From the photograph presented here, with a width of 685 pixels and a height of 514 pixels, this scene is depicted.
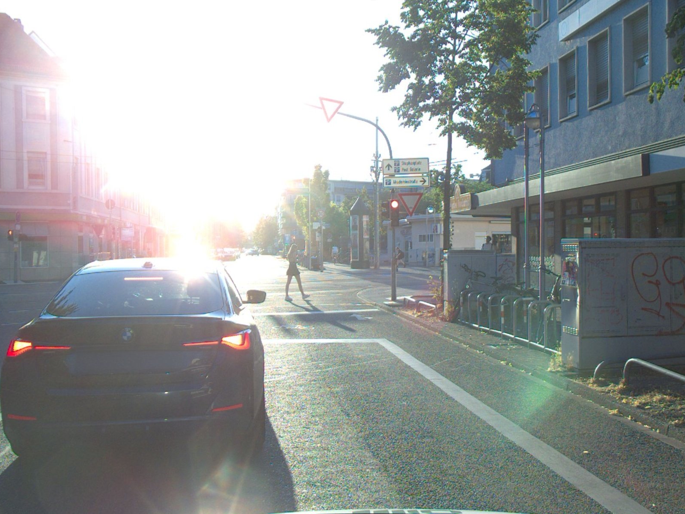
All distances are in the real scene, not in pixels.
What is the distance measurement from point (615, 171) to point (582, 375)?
22.0ft

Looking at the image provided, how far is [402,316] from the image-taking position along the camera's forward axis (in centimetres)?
1717

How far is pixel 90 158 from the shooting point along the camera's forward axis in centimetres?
4606

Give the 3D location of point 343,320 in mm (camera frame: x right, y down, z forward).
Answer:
(30, 1402, 16086)

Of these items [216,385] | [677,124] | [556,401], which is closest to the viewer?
[216,385]

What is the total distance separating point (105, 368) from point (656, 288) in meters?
7.07

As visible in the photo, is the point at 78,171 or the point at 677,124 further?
the point at 78,171

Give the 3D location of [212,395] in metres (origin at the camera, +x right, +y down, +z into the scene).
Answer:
(-0.86, 0.87, 4.58)

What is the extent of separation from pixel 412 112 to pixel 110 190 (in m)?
41.2

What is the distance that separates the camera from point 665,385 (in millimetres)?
7353

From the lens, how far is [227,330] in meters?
4.72

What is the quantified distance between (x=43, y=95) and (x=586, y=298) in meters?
39.0

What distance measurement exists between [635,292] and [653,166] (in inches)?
198

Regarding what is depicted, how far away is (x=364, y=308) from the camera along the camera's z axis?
19.3m

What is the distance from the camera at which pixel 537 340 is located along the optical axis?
36.6 ft

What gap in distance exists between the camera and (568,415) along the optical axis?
6683 millimetres

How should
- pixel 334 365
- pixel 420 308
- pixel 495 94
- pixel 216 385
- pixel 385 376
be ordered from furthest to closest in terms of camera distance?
pixel 420 308 → pixel 495 94 → pixel 334 365 → pixel 385 376 → pixel 216 385

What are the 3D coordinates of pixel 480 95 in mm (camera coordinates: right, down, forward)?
(3365, -3736, 16666)

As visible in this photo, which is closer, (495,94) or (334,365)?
(334,365)

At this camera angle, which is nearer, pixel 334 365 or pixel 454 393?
pixel 454 393

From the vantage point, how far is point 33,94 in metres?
40.4

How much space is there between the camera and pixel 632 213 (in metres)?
16.6

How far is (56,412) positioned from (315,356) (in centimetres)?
613
